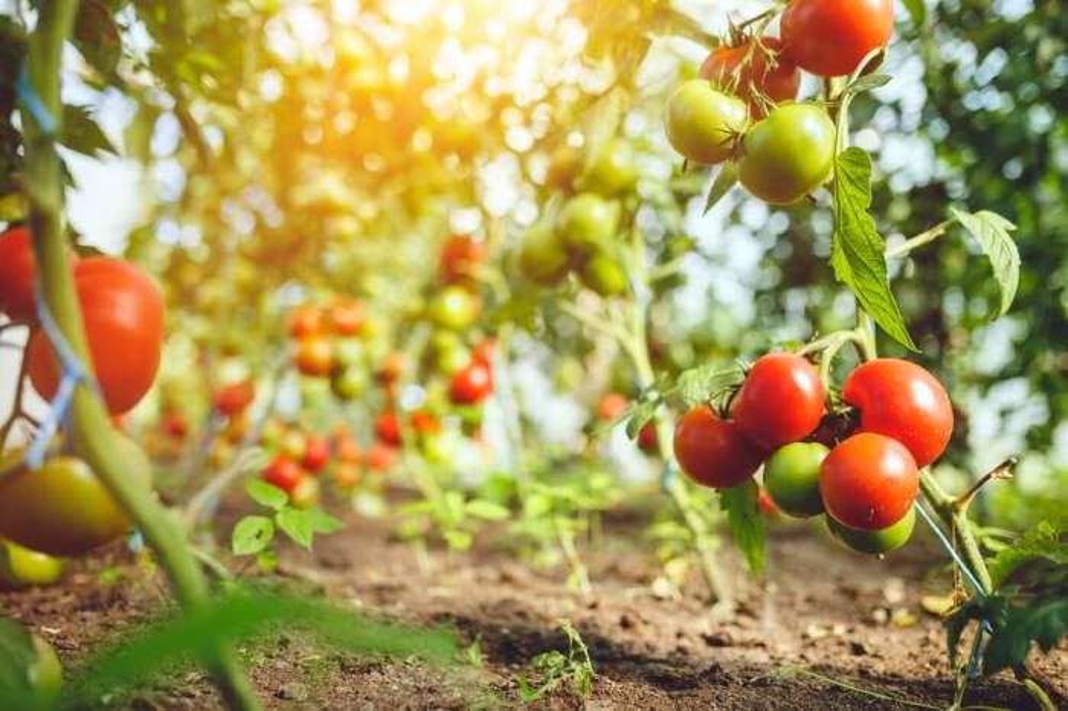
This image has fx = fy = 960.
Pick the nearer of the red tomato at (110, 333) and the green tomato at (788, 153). The red tomato is nearer.
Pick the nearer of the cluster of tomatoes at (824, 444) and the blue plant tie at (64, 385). The blue plant tie is nearer.
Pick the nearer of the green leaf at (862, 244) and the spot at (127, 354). The spot at (127, 354) is nearer.
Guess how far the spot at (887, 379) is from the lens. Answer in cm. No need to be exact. Around 54cm.
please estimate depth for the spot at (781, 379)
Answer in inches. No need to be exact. Depth: 21in.
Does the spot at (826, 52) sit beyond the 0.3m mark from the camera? Yes.
